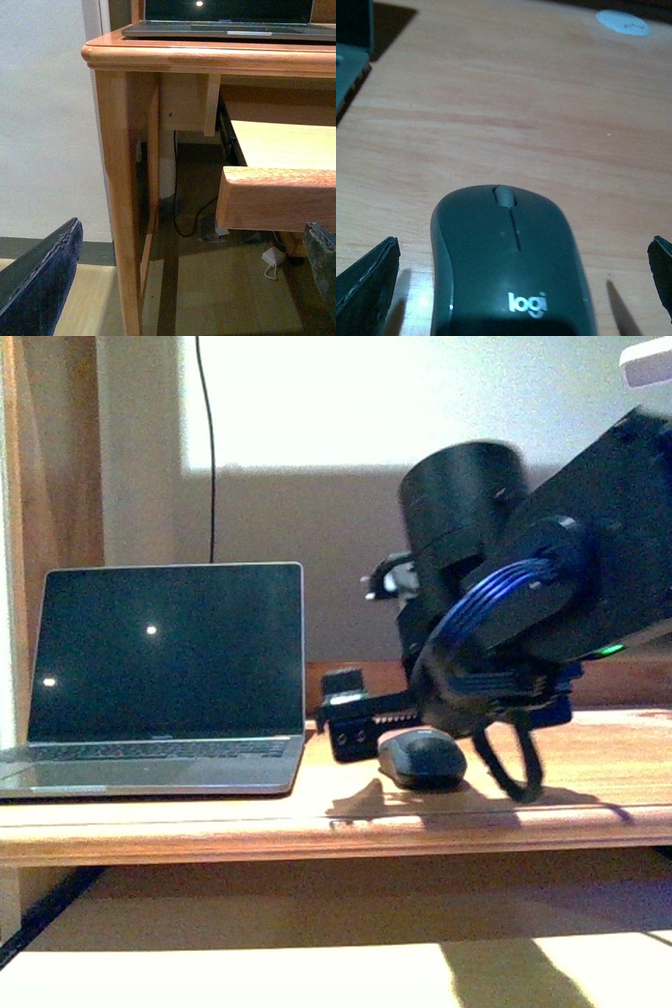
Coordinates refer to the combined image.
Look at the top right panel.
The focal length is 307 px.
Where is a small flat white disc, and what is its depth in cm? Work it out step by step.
Pixel: (623, 21)
Endpoints: (595, 16), (650, 30)
Size in the image = √((650 − 595)² + (30 − 16)²) = 57 px
Physical size ≈ 7.0 cm
Depth = focal length × physical size / size in the image = 307 × 7.0 / 57 = 37.7 cm
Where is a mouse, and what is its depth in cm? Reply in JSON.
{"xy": [511, 277], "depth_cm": 9.4}
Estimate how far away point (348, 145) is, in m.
0.173
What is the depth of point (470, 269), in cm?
9.6
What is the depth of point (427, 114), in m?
0.205
